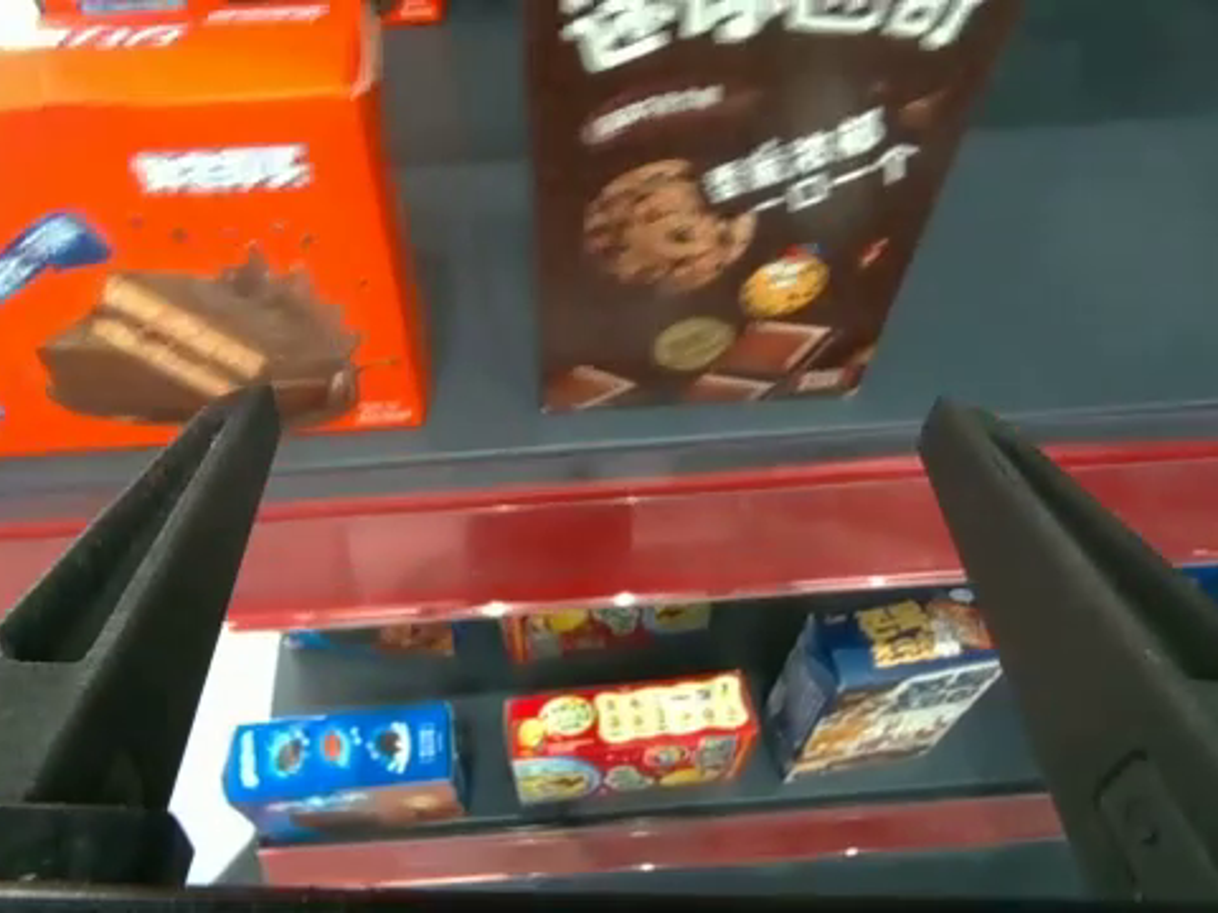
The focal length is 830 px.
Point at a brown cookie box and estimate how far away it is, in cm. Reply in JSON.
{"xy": [749, 123], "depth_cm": 16.3}
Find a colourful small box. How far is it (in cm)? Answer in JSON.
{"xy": [891, 668], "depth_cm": 44.4}
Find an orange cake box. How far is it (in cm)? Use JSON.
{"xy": [62, 226], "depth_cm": 17.6}
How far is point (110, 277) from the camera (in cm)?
18.7
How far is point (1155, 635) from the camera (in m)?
0.085
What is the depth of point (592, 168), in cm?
16.9
